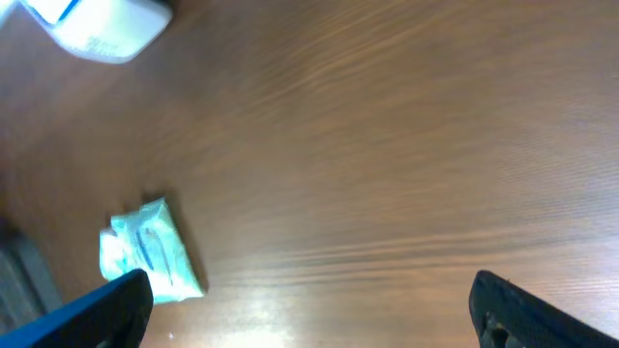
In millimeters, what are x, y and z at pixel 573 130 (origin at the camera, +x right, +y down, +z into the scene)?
(165, -26, 192)

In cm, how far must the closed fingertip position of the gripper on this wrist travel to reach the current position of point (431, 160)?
17.2

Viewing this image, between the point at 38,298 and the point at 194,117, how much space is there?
1.600 feet

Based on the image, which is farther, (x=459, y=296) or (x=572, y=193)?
(x=459, y=296)

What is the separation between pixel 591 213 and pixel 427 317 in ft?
0.471

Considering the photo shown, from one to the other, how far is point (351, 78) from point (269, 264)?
203mm

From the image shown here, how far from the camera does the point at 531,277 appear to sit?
22.4 centimetres

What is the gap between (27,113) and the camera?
1.488ft

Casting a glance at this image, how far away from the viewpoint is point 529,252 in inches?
8.68

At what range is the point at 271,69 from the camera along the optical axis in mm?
269

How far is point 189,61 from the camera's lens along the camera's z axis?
0.998 ft

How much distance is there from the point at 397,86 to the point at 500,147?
8.2 cm

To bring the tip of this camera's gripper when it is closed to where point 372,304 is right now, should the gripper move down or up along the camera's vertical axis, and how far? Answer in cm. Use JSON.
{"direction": "down", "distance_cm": 8.7}

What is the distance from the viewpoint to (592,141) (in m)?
0.190

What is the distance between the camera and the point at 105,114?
37.8cm

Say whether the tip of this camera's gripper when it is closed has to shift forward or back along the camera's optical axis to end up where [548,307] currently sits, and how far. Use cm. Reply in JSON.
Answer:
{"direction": "back", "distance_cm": 2.6}

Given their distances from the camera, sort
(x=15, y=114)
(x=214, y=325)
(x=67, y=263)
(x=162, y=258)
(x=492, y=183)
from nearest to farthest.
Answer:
(x=492, y=183)
(x=162, y=258)
(x=214, y=325)
(x=15, y=114)
(x=67, y=263)

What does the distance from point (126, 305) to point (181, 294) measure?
1.048 ft

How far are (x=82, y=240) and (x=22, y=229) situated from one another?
0.185 metres

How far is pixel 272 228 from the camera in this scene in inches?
12.34

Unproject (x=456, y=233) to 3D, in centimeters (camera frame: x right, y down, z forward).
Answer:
(11.4, 4.6, 23.9)

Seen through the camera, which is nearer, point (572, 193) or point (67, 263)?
point (572, 193)

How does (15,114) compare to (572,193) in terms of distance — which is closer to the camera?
(572,193)

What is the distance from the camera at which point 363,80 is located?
238 millimetres

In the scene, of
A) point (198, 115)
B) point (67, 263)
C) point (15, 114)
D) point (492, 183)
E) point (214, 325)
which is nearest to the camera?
point (492, 183)

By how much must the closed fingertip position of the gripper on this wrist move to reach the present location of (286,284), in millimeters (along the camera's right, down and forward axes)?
(-20, 81, 230)

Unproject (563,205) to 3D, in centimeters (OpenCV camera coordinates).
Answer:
(16.9, 2.1, 20.4)
